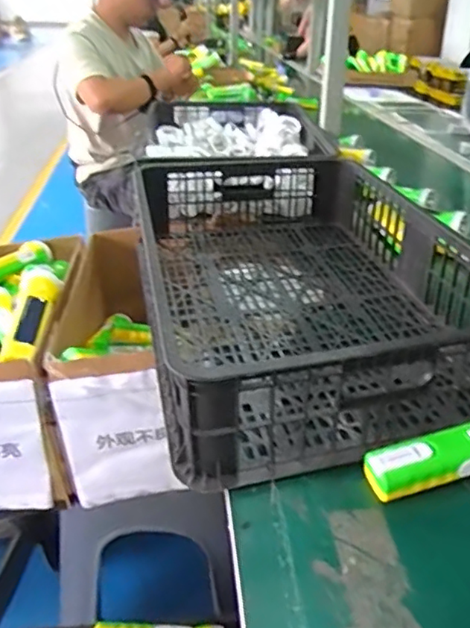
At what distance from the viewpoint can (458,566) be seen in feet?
1.59

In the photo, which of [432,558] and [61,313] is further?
[61,313]

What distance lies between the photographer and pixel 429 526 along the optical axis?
1.703 feet

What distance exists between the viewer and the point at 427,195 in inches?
46.30

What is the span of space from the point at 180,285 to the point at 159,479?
281mm

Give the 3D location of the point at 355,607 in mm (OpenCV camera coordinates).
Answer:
(94, 221, 457)

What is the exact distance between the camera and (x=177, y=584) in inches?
50.85

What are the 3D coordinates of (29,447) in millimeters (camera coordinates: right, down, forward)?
(-267, 170, 795)

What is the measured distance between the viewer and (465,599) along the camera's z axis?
46.2cm

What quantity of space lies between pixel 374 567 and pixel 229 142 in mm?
1265

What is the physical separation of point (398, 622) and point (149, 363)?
0.41 m

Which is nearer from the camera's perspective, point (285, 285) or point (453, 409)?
point (453, 409)

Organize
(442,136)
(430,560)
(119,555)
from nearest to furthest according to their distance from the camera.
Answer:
(430,560), (119,555), (442,136)

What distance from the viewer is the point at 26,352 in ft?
2.50

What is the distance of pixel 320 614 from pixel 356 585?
0.04m

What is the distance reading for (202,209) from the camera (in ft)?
3.54

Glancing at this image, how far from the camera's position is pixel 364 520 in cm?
52.3

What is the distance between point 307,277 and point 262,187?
0.24 meters

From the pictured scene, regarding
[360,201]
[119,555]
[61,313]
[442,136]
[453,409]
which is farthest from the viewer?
[442,136]

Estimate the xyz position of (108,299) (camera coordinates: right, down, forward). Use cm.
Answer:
(-25.1, -3.5, 116.7)

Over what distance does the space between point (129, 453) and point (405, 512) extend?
420 mm

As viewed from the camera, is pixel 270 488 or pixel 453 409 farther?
pixel 453 409

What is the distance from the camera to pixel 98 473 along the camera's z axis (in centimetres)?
83.6
